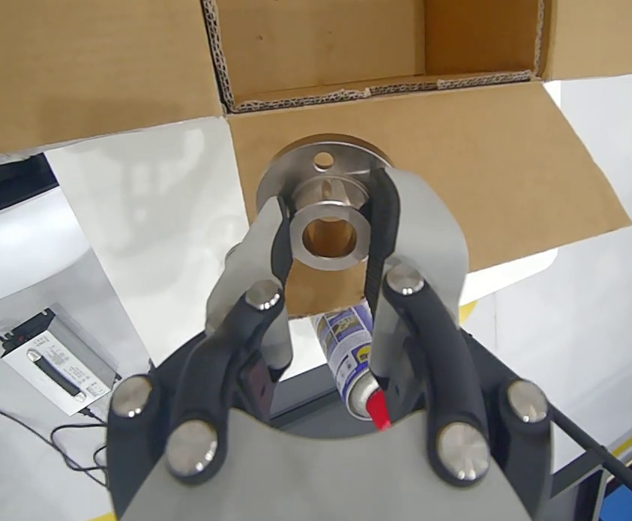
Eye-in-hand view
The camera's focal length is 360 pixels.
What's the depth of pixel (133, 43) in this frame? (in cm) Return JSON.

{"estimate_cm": 16}

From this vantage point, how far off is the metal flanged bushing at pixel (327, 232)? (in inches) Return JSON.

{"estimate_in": 5}

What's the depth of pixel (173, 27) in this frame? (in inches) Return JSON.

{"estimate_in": 7}

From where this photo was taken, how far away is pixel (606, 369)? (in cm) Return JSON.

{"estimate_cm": 190}

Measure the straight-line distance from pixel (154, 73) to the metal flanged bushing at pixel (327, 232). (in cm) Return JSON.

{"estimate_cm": 13}

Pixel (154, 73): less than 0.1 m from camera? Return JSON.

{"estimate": false}

